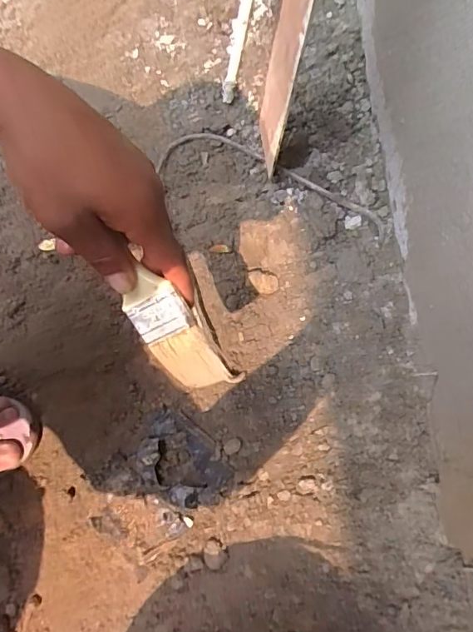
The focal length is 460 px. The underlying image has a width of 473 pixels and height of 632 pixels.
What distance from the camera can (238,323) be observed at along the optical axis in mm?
568

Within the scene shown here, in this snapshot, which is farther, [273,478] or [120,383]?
[120,383]

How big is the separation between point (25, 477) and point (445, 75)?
60.6 cm

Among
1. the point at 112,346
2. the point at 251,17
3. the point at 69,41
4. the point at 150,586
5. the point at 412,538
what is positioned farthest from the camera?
the point at 69,41

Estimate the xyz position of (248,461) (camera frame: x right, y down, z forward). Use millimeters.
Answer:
(17, 165, 523)

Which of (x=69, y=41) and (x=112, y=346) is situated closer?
(x=112, y=346)

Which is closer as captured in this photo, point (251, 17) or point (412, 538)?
point (412, 538)

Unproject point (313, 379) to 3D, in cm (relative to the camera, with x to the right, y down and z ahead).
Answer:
(9.0, 7.2, 51.7)

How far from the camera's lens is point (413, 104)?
0.44 m

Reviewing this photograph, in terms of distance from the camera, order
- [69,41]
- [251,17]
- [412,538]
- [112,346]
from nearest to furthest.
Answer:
[412,538], [112,346], [251,17], [69,41]

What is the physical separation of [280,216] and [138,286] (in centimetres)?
29.5

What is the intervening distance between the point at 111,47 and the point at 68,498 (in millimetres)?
627

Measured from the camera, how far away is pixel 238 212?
1.981 feet

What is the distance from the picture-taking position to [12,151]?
274 millimetres

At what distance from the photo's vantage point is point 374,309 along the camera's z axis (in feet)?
1.71

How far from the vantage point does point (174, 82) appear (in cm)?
68.3

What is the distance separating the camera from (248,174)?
0.62 m

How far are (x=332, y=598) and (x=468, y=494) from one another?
19.3 centimetres

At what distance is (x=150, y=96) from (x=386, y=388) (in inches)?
20.77

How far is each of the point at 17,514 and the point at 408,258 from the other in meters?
0.54

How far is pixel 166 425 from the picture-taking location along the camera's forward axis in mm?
550

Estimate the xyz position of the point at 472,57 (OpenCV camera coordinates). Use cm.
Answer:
(16.7, -18.1, 31.2)

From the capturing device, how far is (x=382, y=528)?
0.46 metres
